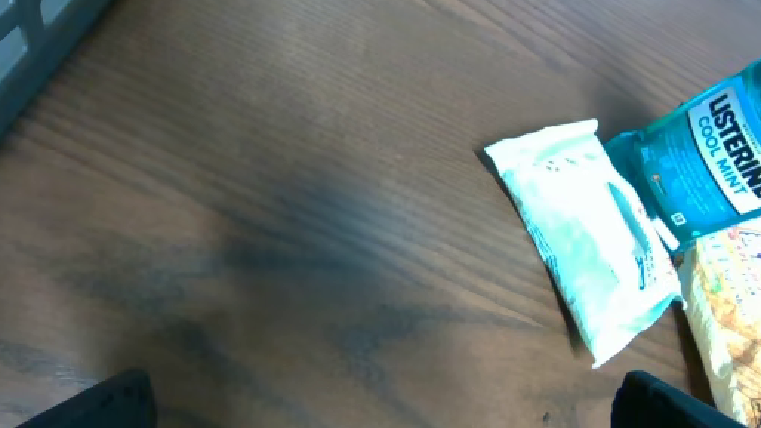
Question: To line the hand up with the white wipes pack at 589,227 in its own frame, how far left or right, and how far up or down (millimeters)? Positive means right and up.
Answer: (104, -31)

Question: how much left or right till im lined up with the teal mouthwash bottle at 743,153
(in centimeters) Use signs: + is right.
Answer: 17.1

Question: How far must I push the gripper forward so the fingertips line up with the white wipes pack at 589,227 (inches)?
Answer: 5.6

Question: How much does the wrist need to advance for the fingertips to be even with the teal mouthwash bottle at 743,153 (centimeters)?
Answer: 14.5

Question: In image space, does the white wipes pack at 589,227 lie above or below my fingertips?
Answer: above

